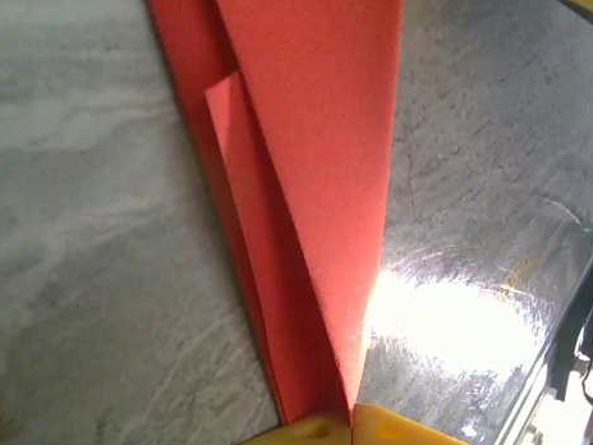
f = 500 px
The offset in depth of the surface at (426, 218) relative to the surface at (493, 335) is -64 mm.
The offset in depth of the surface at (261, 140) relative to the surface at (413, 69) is -24 mm.
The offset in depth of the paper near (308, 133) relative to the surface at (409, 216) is -30 mm.
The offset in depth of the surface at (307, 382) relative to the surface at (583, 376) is -203 mm.
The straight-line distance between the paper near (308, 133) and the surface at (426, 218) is 45 mm.
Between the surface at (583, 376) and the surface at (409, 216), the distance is 259 mm.
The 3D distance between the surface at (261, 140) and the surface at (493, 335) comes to 137 mm.
